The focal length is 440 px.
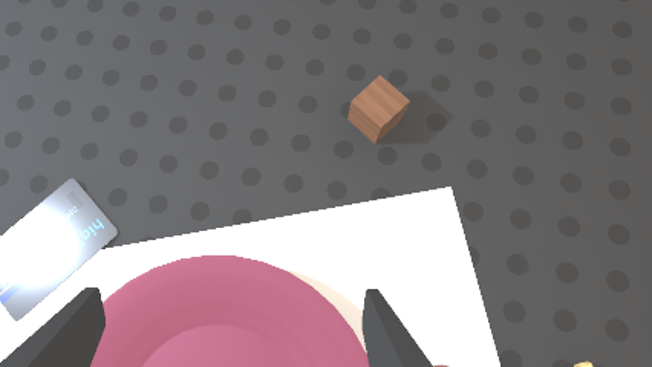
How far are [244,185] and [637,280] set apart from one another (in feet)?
0.809

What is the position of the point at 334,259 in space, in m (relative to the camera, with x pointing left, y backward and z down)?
(-0.004, -0.279, 0.049)

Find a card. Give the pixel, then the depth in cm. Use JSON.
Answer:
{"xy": [45, 248], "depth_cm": 27.1}

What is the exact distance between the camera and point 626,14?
341 mm

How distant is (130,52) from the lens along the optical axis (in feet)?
1.046

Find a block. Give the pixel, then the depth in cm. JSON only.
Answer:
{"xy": [377, 109], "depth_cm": 28.4}

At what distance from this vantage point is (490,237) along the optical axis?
0.946 feet

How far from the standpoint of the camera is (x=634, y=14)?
34.1cm

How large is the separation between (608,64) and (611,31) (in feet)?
0.086

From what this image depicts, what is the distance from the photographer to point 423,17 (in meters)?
0.335

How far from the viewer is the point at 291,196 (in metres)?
0.291

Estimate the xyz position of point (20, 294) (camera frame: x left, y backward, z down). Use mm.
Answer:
(198, -261, 72)

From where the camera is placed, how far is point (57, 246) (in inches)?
10.69

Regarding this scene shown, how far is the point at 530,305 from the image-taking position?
0.277m
